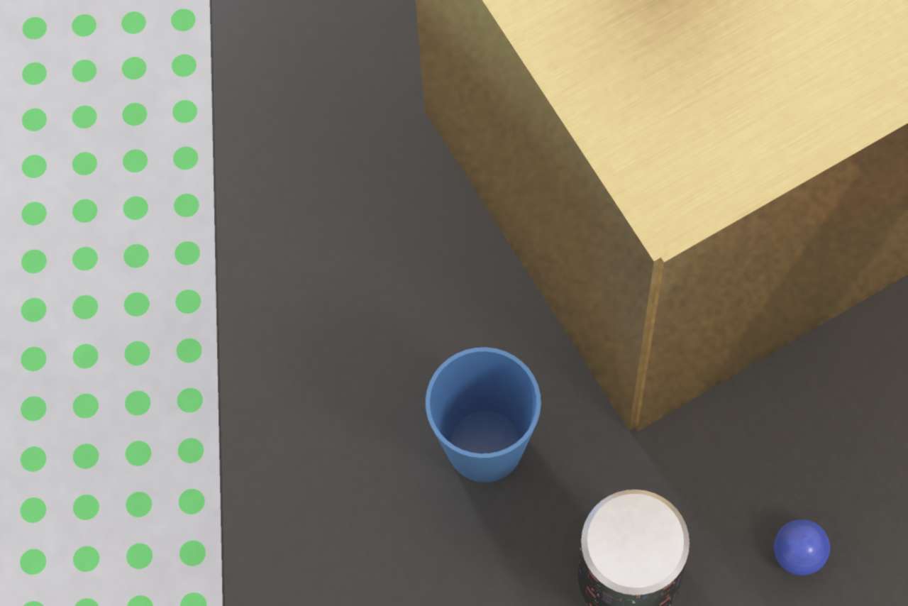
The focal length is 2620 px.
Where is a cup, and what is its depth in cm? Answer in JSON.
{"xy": [483, 411], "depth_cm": 193.3}
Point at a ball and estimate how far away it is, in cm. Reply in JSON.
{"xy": [801, 547], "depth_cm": 185.9}
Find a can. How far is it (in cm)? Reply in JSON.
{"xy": [633, 551], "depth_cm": 178.8}
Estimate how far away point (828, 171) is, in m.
1.603
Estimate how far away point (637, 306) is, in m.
1.687
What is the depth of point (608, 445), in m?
1.927
